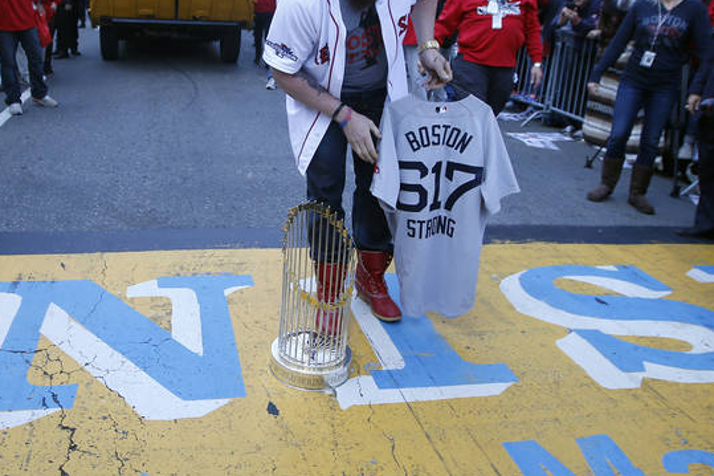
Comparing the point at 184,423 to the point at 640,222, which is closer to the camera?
the point at 184,423

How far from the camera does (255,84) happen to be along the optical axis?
32.7 ft

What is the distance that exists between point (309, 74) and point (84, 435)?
69.6 inches

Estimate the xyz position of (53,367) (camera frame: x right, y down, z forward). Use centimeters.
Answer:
(-138, 59, 285)

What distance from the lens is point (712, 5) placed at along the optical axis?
7.24 meters

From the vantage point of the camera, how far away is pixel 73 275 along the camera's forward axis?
366 centimetres

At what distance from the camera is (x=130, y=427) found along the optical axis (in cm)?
257

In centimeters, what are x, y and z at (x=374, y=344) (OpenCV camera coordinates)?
(6, 52, 339)

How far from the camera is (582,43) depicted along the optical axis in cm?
820

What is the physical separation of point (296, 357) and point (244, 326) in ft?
1.52

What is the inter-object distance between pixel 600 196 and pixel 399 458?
395 cm

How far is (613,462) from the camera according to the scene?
2.78m

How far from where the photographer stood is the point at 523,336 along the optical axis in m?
3.62

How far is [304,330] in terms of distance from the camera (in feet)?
9.99

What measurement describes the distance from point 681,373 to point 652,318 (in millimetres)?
540

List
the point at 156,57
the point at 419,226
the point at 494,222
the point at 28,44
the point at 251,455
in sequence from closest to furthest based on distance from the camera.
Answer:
the point at 251,455
the point at 419,226
the point at 494,222
the point at 28,44
the point at 156,57

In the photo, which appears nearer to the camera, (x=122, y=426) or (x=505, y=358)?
(x=122, y=426)

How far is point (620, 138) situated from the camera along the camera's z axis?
5698mm

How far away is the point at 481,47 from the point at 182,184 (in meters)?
2.79

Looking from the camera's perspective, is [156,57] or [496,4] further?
[156,57]

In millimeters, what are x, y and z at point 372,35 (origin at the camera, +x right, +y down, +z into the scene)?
(60, -930, 2981)

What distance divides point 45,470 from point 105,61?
10.1 m

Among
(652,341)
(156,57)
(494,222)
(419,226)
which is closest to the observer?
(419,226)
